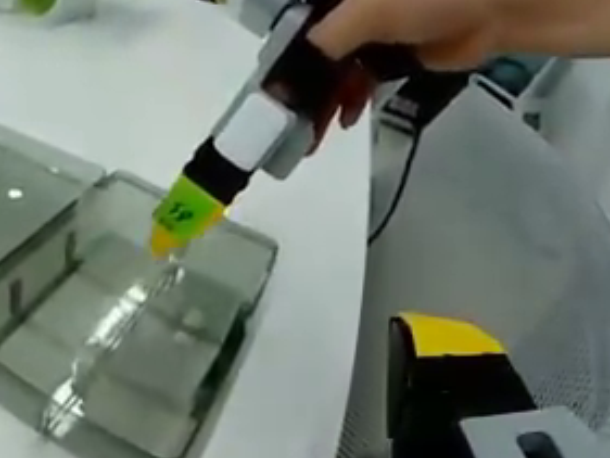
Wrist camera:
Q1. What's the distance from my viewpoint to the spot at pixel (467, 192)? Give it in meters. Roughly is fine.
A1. 0.39

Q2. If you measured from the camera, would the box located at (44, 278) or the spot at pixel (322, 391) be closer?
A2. box located at (44, 278)

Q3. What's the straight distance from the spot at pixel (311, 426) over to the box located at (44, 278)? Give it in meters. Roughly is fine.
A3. 0.17

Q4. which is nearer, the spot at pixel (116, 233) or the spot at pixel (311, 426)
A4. spot at pixel (311, 426)

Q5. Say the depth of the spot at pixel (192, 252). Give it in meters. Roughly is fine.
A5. 0.29

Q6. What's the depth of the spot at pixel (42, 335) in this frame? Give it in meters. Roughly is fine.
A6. 0.21

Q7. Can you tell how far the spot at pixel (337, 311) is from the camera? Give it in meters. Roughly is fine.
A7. 0.33

